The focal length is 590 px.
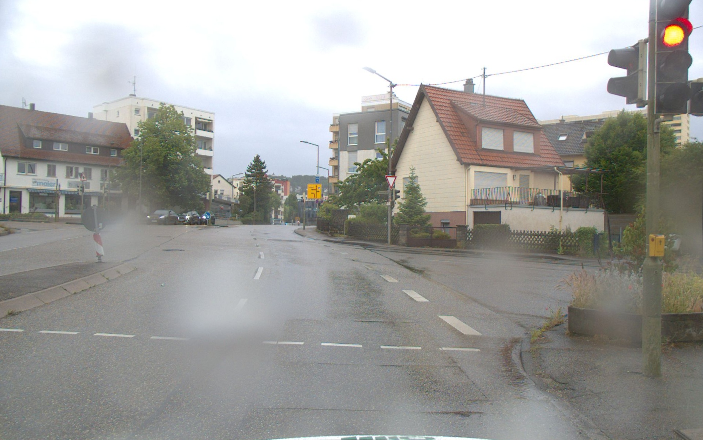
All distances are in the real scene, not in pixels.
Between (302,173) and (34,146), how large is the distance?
3366cm

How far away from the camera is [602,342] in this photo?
22.7 ft

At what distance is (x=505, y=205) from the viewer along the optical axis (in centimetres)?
3029

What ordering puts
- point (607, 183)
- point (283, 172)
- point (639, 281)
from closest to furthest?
point (639, 281) < point (607, 183) < point (283, 172)

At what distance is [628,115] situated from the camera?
41.3m

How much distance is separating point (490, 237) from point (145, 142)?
180 ft

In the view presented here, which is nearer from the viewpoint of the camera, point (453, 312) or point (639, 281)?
point (639, 281)

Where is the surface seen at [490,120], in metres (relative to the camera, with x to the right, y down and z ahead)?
(7.69, -5.29, 34.10)

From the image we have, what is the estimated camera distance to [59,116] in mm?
76284

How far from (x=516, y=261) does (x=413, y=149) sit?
57.8 feet

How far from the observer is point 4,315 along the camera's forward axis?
8.05 m

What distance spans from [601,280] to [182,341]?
5.41 m

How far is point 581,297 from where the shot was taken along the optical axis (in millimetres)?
7597

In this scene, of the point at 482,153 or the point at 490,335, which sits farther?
the point at 482,153

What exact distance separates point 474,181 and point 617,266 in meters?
25.0

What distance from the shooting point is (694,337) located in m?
6.67

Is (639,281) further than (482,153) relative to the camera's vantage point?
No

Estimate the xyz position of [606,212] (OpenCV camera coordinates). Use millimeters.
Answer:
(17502, -241, 41438)

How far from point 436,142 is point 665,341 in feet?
95.6

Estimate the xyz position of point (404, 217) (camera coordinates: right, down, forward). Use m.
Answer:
(2.57, 0.04, 31.98)

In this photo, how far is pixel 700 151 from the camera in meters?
28.7

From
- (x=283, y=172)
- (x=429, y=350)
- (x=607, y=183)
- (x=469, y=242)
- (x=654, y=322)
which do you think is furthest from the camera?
(x=283, y=172)

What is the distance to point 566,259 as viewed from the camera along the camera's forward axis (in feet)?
77.5
